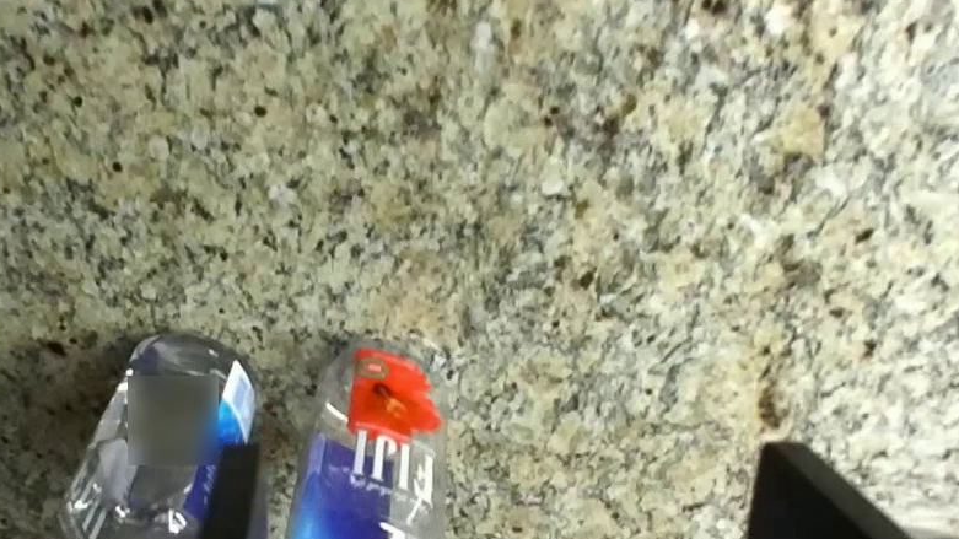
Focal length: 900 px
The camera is 376 mm above the countertop.
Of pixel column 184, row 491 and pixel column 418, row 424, pixel column 418, row 424 is lower.
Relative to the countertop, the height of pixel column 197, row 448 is 88 mm.
